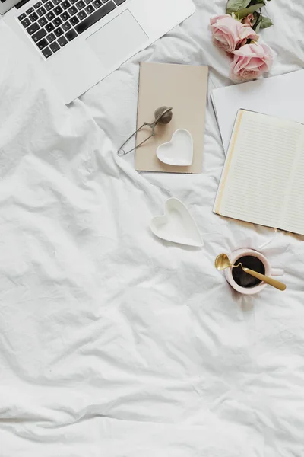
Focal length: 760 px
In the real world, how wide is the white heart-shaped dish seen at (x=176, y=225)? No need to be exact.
0.1 metres
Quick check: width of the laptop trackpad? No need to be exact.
0.1 metres
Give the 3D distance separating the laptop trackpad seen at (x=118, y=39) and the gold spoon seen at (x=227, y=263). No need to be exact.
0.5 metres
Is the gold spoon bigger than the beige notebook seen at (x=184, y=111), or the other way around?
the beige notebook
